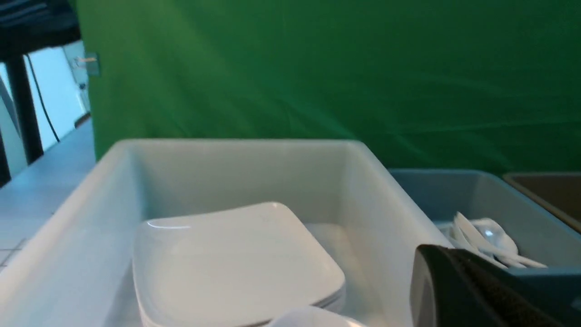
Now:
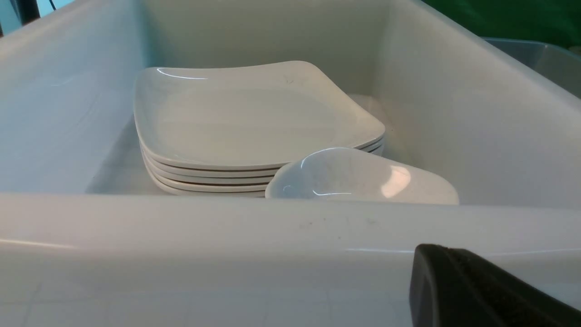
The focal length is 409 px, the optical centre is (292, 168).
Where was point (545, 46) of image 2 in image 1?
[482, 175]
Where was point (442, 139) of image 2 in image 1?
[392, 282]
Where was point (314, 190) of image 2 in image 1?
out of view
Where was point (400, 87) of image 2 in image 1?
[360, 225]
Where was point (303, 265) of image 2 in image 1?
out of view
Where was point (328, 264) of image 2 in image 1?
out of view
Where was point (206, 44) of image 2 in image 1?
[194, 192]
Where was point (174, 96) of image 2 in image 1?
[167, 247]
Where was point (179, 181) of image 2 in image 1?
out of view
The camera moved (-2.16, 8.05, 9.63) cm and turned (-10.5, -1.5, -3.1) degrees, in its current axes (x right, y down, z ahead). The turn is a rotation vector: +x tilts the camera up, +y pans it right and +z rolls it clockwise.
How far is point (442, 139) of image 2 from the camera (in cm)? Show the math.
Same point in image 1: (392, 282)
Lens distortion: small
With the camera's turn undone = (392, 282) rotated by (10.5, 1.5, 3.1) degrees = (396, 210)
Shift in y = 210 − 139 = 71 px
Pixels from centre = 210 − 168 = 42 px
Depth = (focal length × move down − pixels from centre × move ahead) / shift = (409 × 8.05 − 42 × 9.63) / 71 = (3292.45 − 404.46) / 71 = 2887.99 / 71 = 40.7 cm
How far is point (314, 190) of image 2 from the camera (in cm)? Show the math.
Same point in image 1: out of view, so can't triangulate
Depth by eye ≈ 32.3 cm
